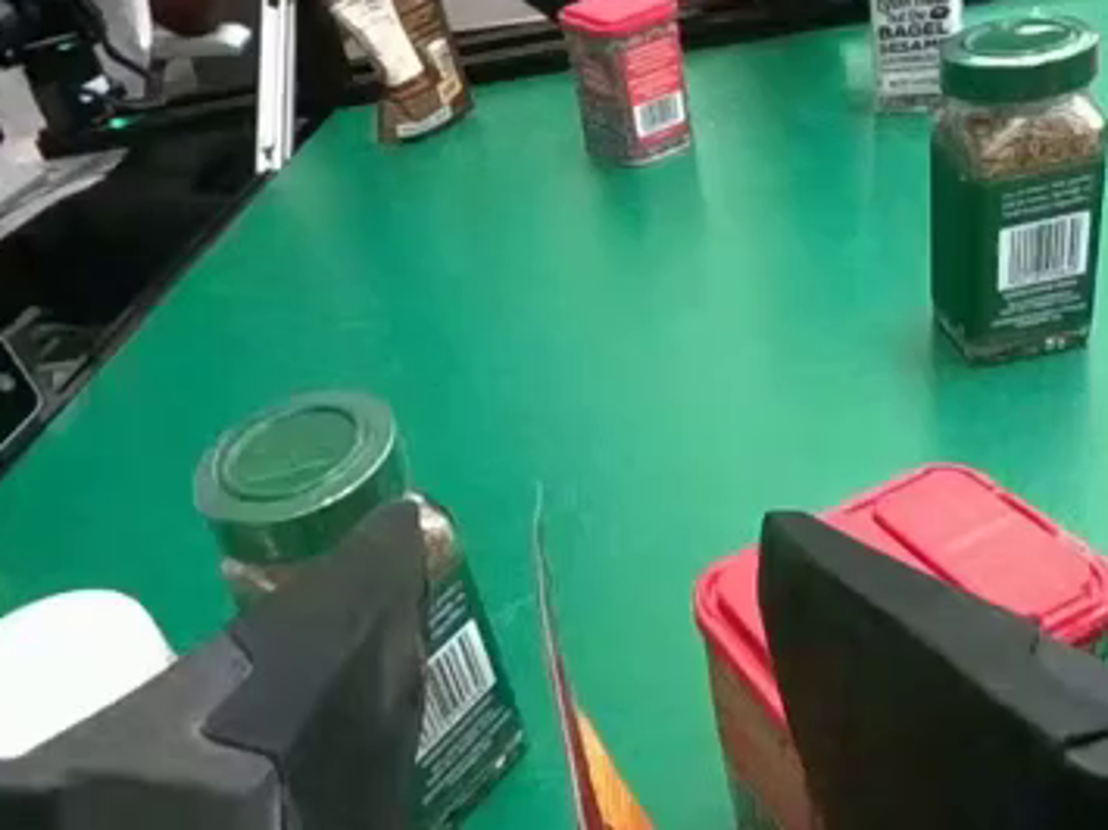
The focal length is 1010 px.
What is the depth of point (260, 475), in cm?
20.8
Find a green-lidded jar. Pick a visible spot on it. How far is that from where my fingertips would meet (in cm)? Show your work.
Where the fingertips would meet: pixel (603, 544), depth ≈ 10.9 cm
Green-lidded jar: pixel (1022, 123), depth ≈ 30.5 cm
Forward = object depth - fingertip depth = 30.5 - 10.9 = 19.6 cm
Right of the fingertips ≈ 14.6 cm
Down from the fingertips ≈ -9.4 cm
Distance = sqrt(forward^2 + right^2 + down^2) = sqrt(19.6^2 + 14.6^2 + (-9.4)^2) = 26.2 cm
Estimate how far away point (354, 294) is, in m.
0.519
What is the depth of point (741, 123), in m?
0.593
